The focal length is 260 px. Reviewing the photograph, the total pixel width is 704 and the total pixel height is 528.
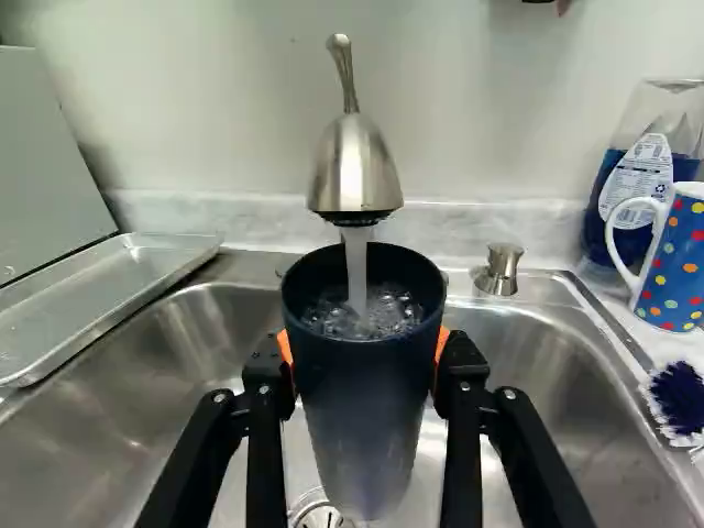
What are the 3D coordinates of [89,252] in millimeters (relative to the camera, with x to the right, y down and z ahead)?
(-475, -37, 449)

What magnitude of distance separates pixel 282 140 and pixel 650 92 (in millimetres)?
486

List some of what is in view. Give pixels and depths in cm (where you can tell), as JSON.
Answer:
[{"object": "dark blue cup", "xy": [364, 395]}, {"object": "sink", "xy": [538, 378], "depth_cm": 32.3}, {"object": "spotty mug", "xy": [674, 264]}, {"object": "tap", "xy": [355, 177], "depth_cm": 12.5}, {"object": "shiny tray", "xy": [99, 292], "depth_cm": 39.1}]

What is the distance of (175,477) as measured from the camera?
87mm

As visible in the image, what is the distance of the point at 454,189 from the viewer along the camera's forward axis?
1.355 feet

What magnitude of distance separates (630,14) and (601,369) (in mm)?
401

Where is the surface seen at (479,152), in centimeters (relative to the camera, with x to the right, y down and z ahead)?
(17.2, -17.7, 38.0)

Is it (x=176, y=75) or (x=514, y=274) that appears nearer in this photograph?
(x=514, y=274)

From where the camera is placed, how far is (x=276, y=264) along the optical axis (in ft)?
1.44

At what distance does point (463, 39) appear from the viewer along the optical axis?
12.56 inches

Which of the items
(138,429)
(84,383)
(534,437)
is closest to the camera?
(534,437)

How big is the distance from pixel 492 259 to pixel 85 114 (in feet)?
2.42

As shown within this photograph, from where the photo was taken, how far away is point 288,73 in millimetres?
373

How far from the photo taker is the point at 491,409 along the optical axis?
11.6 centimetres

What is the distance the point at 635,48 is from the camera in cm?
29.1

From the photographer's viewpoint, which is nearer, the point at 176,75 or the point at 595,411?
the point at 595,411

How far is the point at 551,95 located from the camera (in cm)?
33.0

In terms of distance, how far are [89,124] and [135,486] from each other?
23.74 inches
